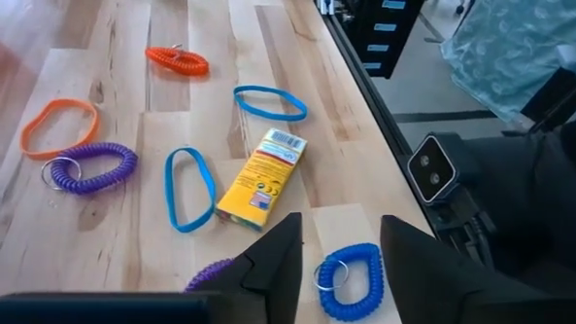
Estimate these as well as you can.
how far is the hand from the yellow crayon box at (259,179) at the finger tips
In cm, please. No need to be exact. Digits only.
14

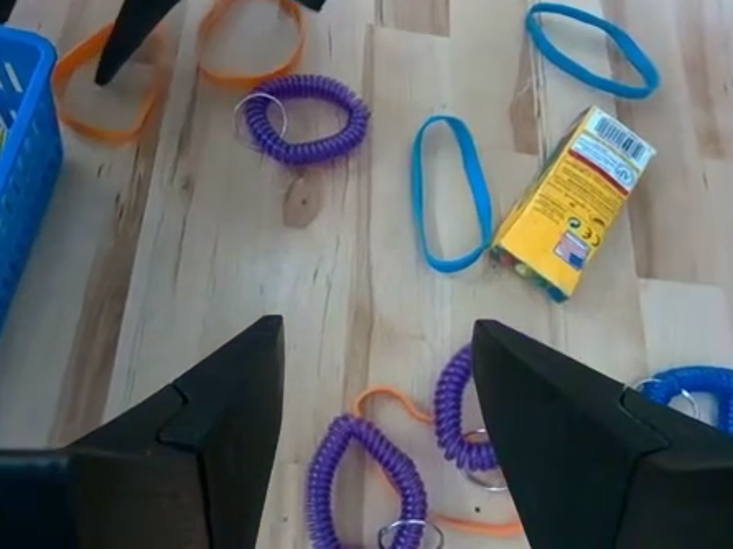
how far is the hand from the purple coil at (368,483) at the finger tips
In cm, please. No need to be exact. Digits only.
11

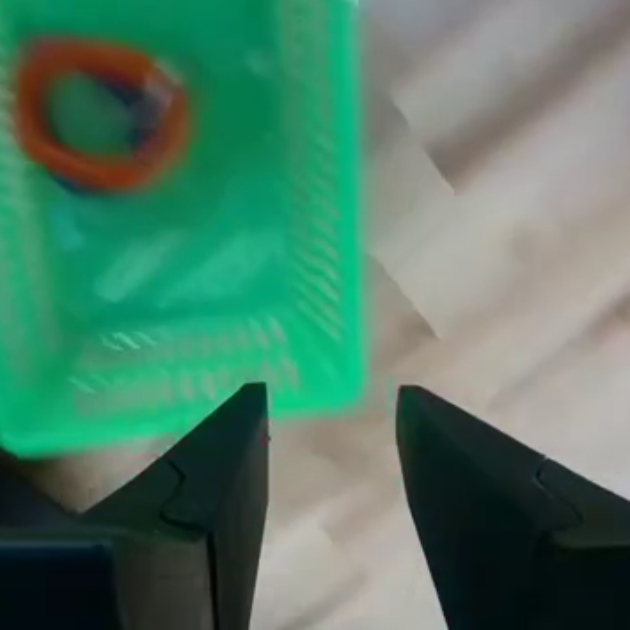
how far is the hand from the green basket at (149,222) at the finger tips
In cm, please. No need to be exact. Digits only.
12

